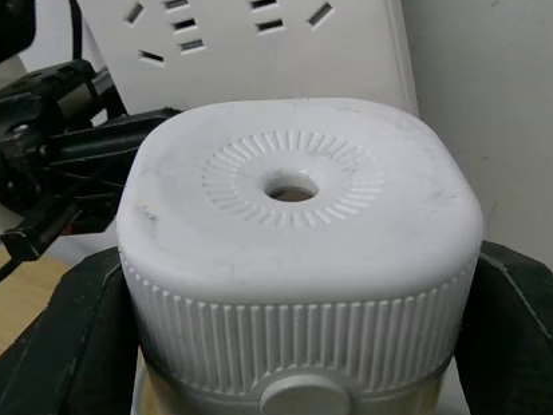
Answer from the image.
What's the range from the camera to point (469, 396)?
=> I'd estimate 9cm.
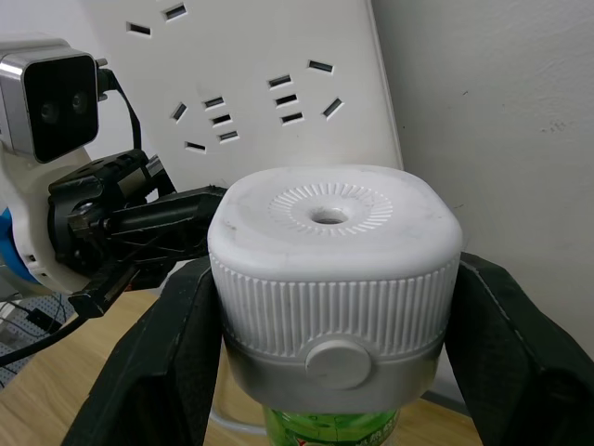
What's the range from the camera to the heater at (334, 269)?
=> I'd estimate 6cm.
